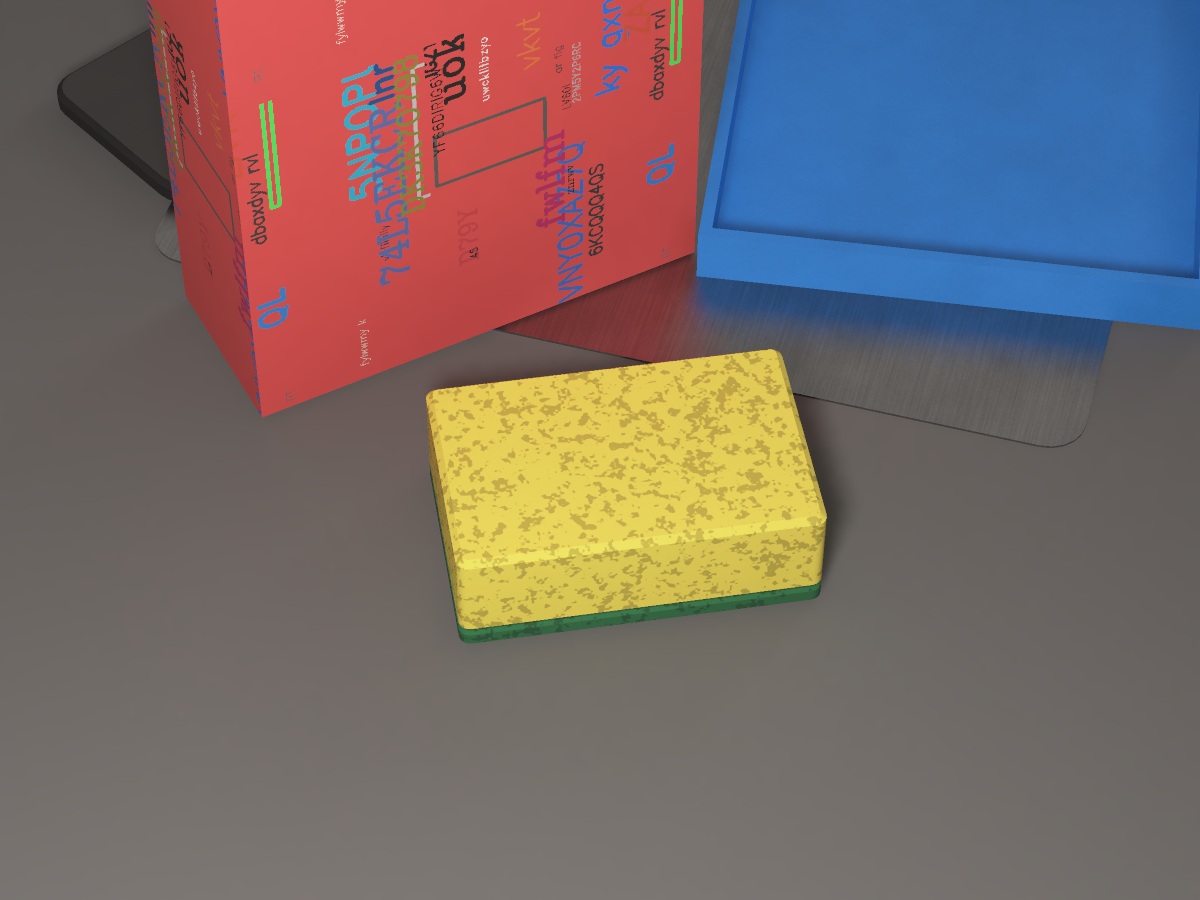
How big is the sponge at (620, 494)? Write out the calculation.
Real size ≈ 11.2 cm
Edge pixels: (438, 518), (813, 469)
Size in pixels = √((813 − 438)² + (518 − 469)²) = 378 px
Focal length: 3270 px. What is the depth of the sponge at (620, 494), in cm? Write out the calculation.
Depth = focal length × real size ÷ size in pixels = 3270 × 11.2 ÷ 378 = 96.9 cm
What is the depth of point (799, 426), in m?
0.98
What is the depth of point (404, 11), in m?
0.94
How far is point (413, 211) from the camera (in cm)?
100.2
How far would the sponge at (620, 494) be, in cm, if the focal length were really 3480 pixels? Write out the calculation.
Depth = focal length × real size ÷ size in pixels = 3480 × 11.2 ÷ 378 = 103.1 cm
